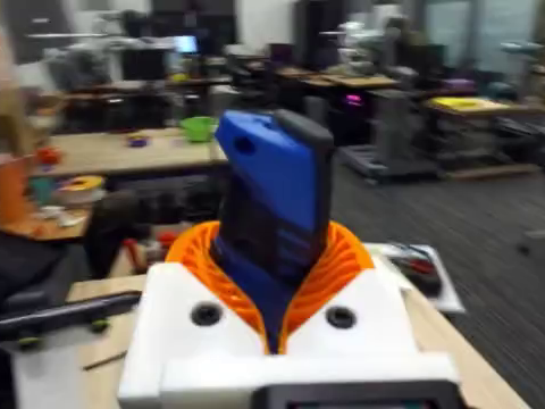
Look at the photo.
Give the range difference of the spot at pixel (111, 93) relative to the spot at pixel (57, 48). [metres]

Approximately -1.20 m.

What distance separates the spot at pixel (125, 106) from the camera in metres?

Approximately 3.05 m.

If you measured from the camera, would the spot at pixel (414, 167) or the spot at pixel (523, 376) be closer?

The spot at pixel (523, 376).

